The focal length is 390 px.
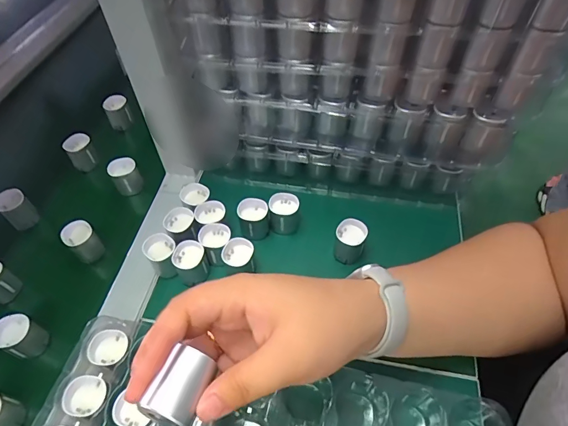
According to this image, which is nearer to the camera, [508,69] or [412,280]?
[412,280]

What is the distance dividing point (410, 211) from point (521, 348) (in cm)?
17.5

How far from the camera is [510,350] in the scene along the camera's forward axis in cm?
31.0

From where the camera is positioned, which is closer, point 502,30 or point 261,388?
point 261,388

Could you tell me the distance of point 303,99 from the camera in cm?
37.1

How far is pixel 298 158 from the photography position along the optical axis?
42.6 cm

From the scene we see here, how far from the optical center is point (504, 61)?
1.026ft

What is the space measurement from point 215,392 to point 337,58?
0.916ft

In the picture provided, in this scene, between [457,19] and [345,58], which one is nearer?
[457,19]

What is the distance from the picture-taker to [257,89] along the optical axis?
1.205ft

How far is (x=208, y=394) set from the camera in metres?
0.205

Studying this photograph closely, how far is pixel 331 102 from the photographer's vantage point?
36.0 centimetres

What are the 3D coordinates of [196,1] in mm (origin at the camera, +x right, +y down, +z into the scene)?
(-71, -171, 313)

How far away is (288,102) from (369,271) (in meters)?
0.185

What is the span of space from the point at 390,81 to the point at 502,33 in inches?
3.58

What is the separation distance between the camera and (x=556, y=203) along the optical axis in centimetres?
121.0

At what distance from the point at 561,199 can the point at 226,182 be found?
1.182m

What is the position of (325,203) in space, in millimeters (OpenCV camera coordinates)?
(47, -10, 436)

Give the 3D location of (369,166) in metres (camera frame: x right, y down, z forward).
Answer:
(0.091, -0.049, 0.412)

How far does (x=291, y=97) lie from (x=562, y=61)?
225mm

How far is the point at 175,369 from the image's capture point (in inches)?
8.12

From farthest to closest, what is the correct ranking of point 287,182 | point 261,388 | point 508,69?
point 287,182, point 508,69, point 261,388

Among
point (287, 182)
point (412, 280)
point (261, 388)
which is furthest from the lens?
point (287, 182)
